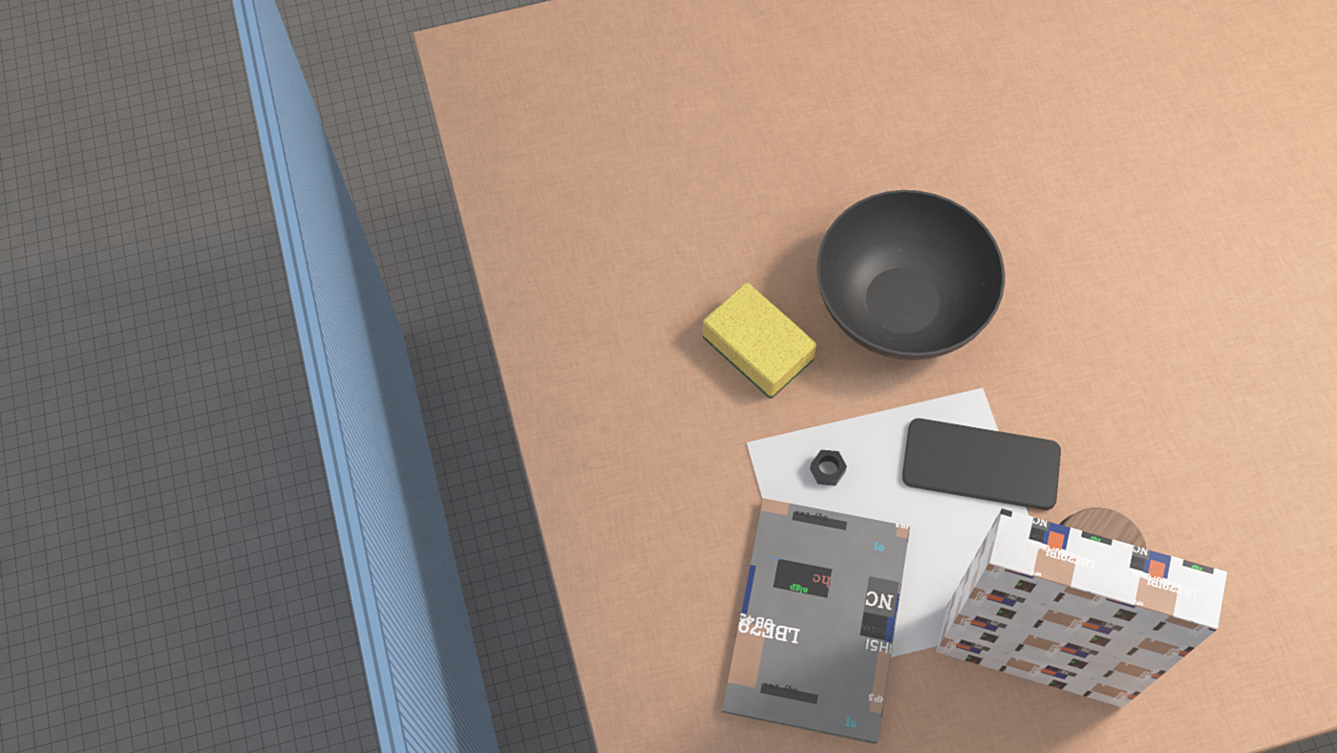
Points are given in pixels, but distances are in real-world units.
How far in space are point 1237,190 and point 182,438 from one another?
160.4 centimetres

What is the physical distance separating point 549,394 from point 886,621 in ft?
1.386

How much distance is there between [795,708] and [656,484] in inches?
10.62

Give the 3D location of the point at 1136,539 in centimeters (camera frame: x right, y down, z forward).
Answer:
(42.6, 14.8, 138.7)

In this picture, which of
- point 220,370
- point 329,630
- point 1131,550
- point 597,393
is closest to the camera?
point 1131,550

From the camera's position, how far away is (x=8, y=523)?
7.750 ft

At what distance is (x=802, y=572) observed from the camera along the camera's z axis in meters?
1.519

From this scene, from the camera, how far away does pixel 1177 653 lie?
4.216 feet

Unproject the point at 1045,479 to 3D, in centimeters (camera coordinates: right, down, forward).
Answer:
(38.5, 10.5, 155.8)

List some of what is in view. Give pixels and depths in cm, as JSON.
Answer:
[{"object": "phone", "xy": [982, 463], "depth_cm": 156.6}, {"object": "bowl", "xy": [910, 274], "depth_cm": 166.4}]

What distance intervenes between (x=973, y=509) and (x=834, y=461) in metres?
0.149

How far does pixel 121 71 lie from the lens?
2710 millimetres

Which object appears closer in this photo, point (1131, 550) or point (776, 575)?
point (1131, 550)

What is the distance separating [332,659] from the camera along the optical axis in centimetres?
226.8

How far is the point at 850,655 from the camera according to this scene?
1484 mm

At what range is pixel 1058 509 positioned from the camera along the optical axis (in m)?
1.555

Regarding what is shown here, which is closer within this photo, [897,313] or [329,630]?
[897,313]

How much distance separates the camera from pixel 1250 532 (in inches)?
60.75
